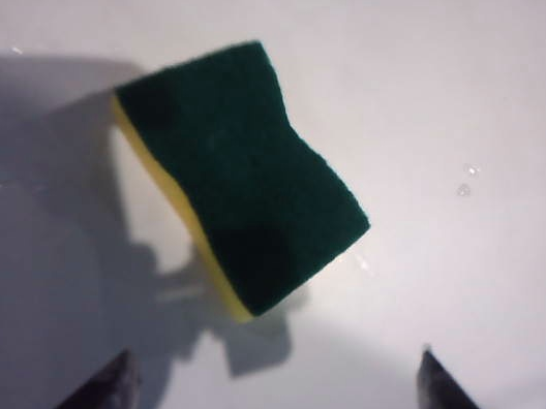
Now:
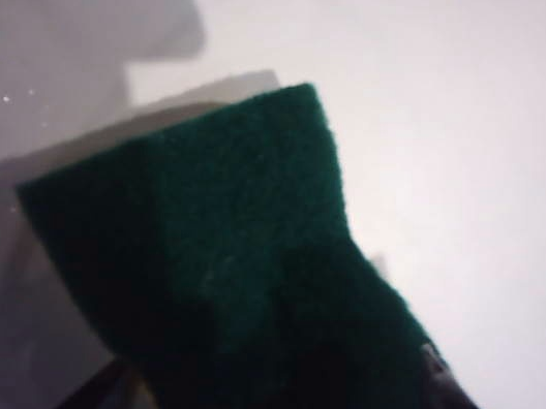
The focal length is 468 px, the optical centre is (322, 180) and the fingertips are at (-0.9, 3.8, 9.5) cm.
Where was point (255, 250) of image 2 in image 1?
[236, 126]
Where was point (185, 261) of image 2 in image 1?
[199, 129]
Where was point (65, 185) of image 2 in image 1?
[142, 89]
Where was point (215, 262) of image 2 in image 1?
[215, 131]
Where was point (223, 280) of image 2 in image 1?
[219, 140]
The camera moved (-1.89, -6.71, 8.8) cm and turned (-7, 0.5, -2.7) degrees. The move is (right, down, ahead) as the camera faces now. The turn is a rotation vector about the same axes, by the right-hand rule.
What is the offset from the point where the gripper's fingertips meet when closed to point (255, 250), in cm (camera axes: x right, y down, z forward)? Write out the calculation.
In image 1: (236, 126)
Lens distortion: small
With the camera's turn undone = (236, 126) rotated by (7, -0.5, 2.7) degrees = (234, 63)
Disparity in y = 63 - 250 = -187 px
Pixels from centre = 63 - 180 = -117 px
Depth = (focal length * move down - pixels from centre * move ahead) / disparity = (468 * (-6.71) - (-117) * 8.8) / (-187) = (-3140.28 - (-1029.6)) / (-187) = -2110.68 / (-187) = 11.3 cm
Right of the camera = (x - centre x) * depth / focal length = (255 - 322) * 11.3 / 468 = -1.6 cm
Down from the camera = (y - centre y) * depth / focal length = (250 - 180) * 11.3 / 468 = 1.7 cm
Offset = (right, down, depth) - fingertips = (-1.6, 1.7, 11.3) - (-0.9, 3.8, 9.5) = (-0.7, -2.1, 1.8) cm
Between the fingers? no
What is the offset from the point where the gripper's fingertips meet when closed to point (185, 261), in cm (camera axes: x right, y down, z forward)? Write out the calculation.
In image 1: (199, 129)
Lens distortion: small
With the camera's turn undone = (199, 129) rotated by (7, -0.5, 2.7) degrees = (196, 64)
Disparity in y = 64 - 261 = -197 px
Pixels from centre = 64 - 180 = -116 px
Depth = (focal length * move down - pixels from centre * move ahead) / disparity = (468 * (-6.71) - (-116) * 8.8) / (-197) = (-3140.28 - (-1020.8)) / (-197) = -2119.48 / (-197) = 10.8 cm
Right of the camera = (x - centre x) * depth / focal length = (185 - 322) * 10.8 / 468 = -3.2 cm
Down from the camera = (y - centre y) * depth / focal length = (261 - 180) * 10.8 / 468 = 1.9 cm
Offset = (right, down, depth) - fingertips = (-3.2, 1.9, 10.8) - (-0.9, 3.8, 9.5) = (-2.3, -1.9, 1.3) cm
Between the fingers? no
